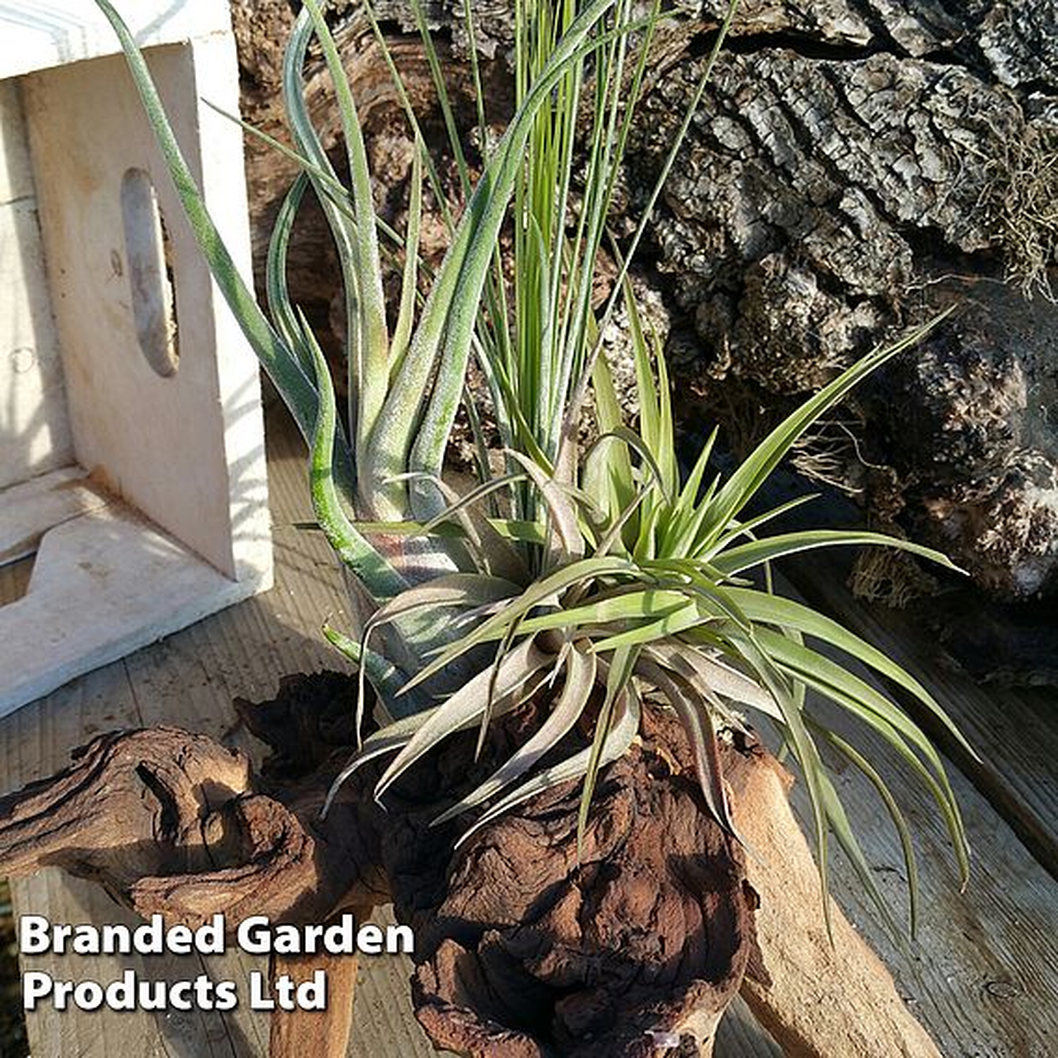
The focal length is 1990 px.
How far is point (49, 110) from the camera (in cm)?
81.0
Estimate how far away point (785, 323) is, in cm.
79.5
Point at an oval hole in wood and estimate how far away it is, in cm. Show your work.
Position in the image: (149, 272)
Edge pixels: (135, 170), (164, 377)
Size in the image = √((164 - 135)² + (377 - 170)²) = 209 px
Real size ≈ 8.5 cm
Depth = focal length × real size / size in the image = 1990 × 8.5 / 209 = 80.9 cm
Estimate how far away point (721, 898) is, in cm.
55.6
